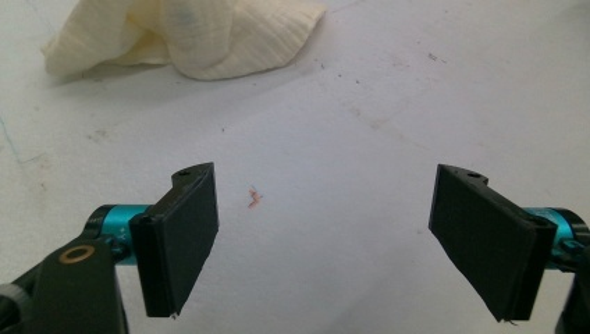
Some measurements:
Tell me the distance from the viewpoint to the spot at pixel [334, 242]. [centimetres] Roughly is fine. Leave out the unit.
15
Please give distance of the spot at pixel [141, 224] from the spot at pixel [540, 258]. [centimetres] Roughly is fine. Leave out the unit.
9
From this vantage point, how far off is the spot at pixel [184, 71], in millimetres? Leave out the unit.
215
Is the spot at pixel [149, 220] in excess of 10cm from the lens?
No.
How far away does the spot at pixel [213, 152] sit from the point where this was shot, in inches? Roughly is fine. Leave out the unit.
7
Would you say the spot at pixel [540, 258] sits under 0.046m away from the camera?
No.
